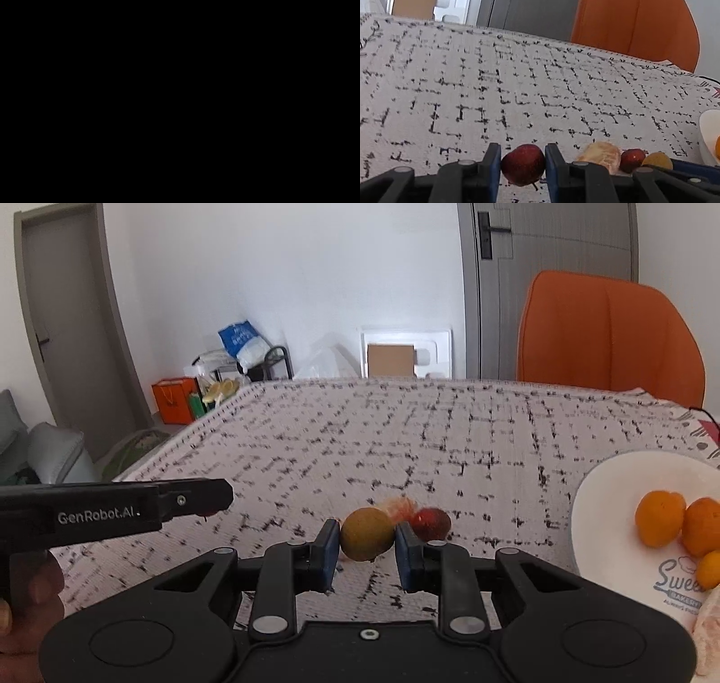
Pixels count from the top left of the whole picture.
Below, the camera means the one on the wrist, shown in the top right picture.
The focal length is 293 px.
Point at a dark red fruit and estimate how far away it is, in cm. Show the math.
Location: (522, 159)
Edge pixels: (506, 178), (542, 153)
Size in the image = sqrt((542 - 506)^2 + (178 - 153)^2) = 44 px
Physical size: about 2.0 cm
Depth = focal length * physical size / size in the image = 293 * 2.0 / 44 = 13.3 cm
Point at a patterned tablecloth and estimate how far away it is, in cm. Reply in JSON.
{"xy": [488, 85], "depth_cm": 32.4}
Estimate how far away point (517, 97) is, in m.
0.318
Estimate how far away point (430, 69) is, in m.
0.319
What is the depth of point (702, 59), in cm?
111.0
